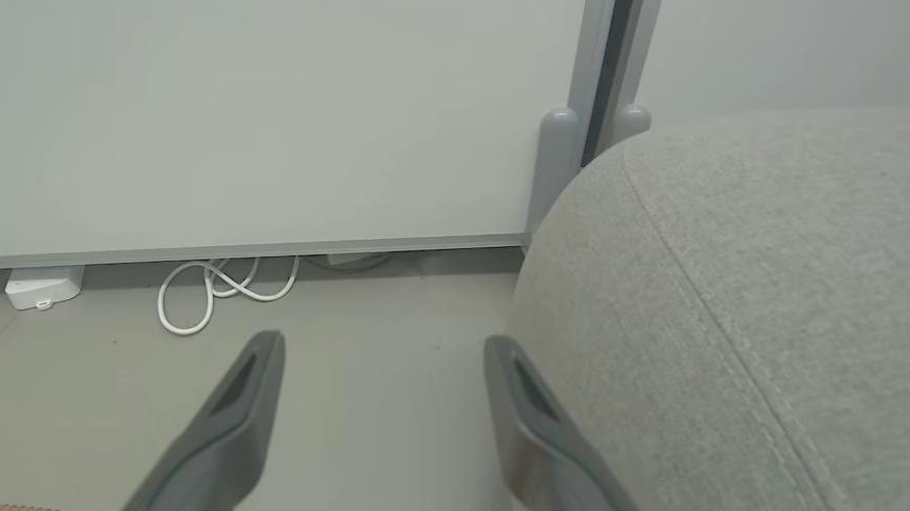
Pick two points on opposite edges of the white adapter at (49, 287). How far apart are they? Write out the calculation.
True size ≈ 10.3 cm
Edges: (4, 290), (80, 286)
Size in pixels = √((80 − 4)² + (290 − 286)²) = 76 px
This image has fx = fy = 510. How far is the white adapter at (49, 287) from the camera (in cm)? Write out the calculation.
Depth = focal length × true size / size in pixels = 510 × 10.3 / 76 = 69.1 cm
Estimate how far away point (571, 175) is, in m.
0.618
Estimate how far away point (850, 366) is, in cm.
14.2
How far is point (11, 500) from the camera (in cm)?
51.1
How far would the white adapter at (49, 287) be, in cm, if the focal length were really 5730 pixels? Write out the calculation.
Depth = focal length × true size / size in pixels = 5730 × 10.3 / 76 = 776.6 cm
